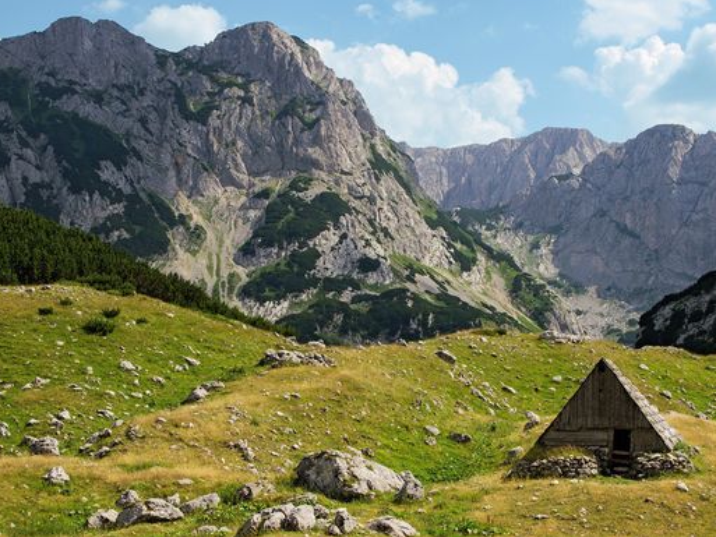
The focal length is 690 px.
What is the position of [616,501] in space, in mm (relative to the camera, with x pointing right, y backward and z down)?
(9436, -24724, 8520)

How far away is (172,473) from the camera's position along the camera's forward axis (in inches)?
1063

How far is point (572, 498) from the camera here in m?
25.2

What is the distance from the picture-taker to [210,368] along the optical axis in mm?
49417

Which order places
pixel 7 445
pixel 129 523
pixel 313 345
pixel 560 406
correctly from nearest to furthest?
pixel 129 523 → pixel 7 445 → pixel 560 406 → pixel 313 345

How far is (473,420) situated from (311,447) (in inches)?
526

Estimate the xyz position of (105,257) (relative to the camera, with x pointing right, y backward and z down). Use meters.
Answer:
(-28.77, -79.15, -1.26)

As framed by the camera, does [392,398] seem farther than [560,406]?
No

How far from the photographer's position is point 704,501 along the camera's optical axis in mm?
25552

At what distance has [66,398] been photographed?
127 feet

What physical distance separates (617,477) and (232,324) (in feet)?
134

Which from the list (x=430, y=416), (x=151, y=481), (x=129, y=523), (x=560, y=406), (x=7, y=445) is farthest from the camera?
(x=560, y=406)

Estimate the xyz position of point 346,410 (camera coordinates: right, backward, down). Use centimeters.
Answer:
(-62, -3892, 808)

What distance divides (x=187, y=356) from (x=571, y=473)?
29708 millimetres

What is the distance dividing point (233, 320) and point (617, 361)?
36.5 m

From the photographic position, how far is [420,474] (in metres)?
33.5

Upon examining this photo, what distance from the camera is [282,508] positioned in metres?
20.7

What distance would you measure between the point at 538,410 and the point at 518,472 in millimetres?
19567

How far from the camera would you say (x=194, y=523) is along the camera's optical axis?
71.5 ft

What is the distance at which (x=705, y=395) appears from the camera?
54176 mm

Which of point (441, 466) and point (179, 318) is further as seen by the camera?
point (179, 318)

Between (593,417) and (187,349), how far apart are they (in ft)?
99.7

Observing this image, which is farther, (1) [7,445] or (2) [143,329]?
(2) [143,329]
